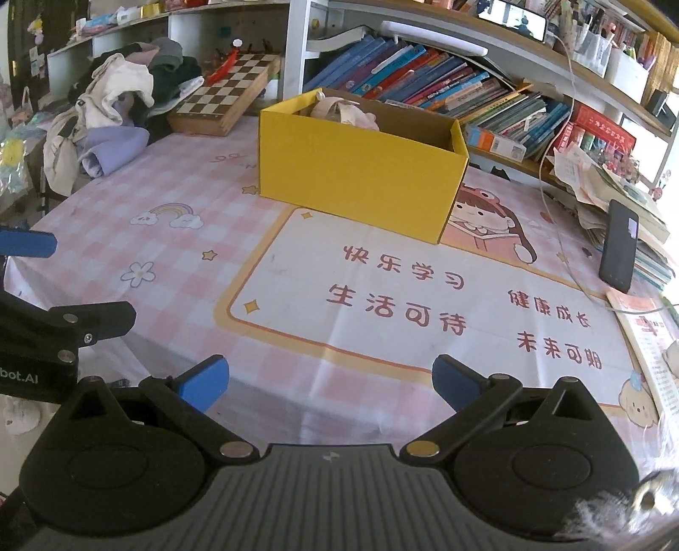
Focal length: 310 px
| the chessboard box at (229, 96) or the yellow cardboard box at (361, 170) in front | yellow cardboard box |
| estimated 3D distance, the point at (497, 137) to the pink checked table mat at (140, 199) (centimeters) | 69 |
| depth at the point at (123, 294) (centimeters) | 26 |
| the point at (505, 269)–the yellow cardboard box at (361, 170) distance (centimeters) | 22 |
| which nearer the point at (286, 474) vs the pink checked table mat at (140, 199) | point at (286, 474) |
